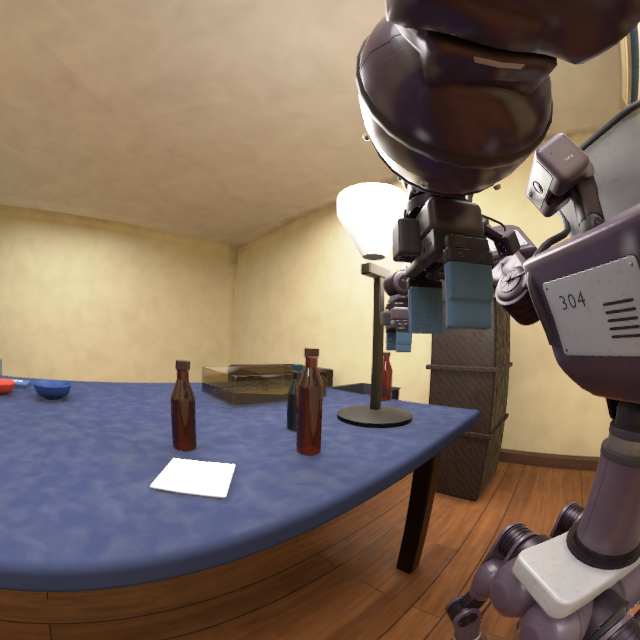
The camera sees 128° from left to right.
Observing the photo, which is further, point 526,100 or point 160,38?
point 160,38

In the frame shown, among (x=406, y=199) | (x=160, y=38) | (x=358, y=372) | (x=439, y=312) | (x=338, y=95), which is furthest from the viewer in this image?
(x=358, y=372)

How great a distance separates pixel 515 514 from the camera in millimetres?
1128

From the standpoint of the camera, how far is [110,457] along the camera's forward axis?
41.5cm

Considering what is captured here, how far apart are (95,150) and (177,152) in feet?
3.44

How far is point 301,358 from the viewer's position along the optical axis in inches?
163.00

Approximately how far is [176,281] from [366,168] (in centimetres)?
401.6

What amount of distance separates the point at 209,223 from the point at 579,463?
5868 millimetres

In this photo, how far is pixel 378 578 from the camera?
839mm

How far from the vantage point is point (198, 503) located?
34.1 cm

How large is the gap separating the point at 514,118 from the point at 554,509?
6.699ft

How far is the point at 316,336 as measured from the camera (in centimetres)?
394.5

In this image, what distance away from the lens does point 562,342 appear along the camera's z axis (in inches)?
14.41

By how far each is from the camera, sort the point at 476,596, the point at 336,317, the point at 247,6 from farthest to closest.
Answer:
the point at 336,317, the point at 247,6, the point at 476,596

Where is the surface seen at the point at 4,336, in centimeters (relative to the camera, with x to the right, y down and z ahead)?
(-521.4, 27.3, 265.4)

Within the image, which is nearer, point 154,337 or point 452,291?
point 452,291

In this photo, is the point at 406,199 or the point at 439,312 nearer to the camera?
the point at 439,312

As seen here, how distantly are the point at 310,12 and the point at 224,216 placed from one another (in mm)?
3649

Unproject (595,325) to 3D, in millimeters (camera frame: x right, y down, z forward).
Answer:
(400, 8, 280)

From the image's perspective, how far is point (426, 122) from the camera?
0.353 feet

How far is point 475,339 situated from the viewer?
5.040ft

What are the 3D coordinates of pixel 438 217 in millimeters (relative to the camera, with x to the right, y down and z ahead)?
(99, -85, 215)

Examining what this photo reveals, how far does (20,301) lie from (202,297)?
3.64 meters
